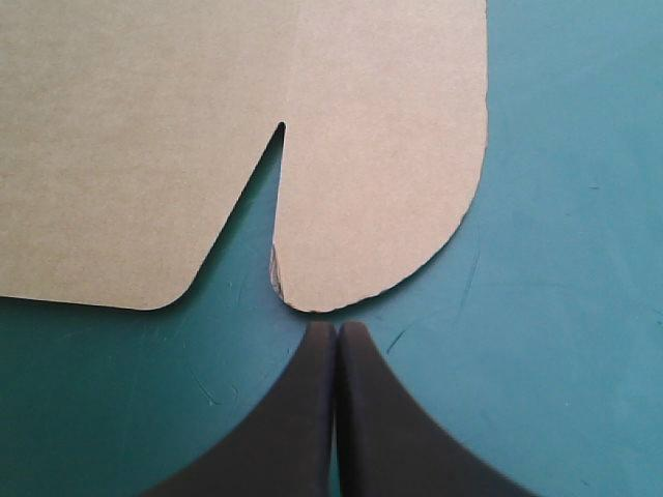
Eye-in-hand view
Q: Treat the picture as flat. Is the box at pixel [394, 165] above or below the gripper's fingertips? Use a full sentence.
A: The box at pixel [394, 165] appears above the gripper's fingertips in the picture.
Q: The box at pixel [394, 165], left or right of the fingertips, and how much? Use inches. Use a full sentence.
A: The horizontal offset in the image from the tool tip to the box at pixel [394, 165] is 1.1 inches to the right.
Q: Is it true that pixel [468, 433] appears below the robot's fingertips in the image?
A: Yes.
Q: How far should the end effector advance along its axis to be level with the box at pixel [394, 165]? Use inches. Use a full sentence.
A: Looking down the gripper's axis, the fingertips are behind the box at pixel [394, 165] by 5.3 inches.
